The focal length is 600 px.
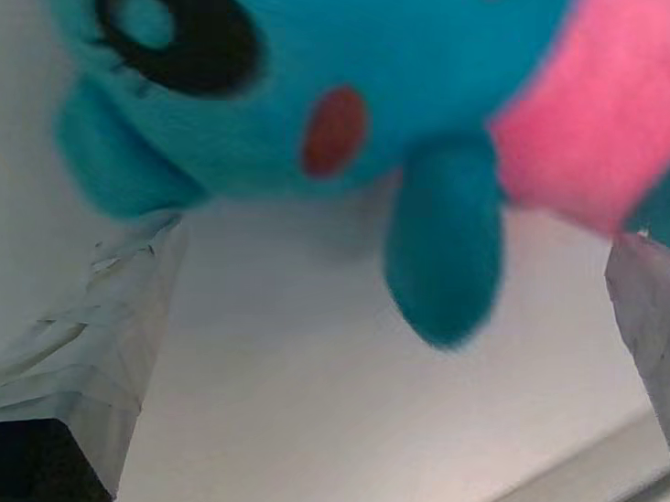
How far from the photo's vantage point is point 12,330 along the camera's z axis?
0.478 ft

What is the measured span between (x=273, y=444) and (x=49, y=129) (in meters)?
0.100

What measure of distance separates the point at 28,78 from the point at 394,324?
0.382ft

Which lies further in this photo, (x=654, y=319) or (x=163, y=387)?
(x=163, y=387)

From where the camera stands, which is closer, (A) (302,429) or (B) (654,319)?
(B) (654,319)

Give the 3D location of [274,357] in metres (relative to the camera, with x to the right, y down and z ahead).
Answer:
(-0.017, 0.029, 0.162)

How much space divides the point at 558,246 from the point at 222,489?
0.408ft

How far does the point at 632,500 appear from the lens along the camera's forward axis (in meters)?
0.190

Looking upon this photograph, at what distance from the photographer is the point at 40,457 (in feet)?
0.239

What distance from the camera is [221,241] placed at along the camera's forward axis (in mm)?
160

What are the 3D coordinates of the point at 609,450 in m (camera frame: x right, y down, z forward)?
(0.090, 0.065, 0.190)

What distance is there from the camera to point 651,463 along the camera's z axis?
19.4cm

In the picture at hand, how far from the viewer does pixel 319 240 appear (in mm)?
168

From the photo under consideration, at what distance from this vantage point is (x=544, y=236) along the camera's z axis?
188 mm

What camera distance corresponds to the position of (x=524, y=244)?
18.6 centimetres

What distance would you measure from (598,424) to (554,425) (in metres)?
0.017

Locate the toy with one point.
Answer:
[352,53]
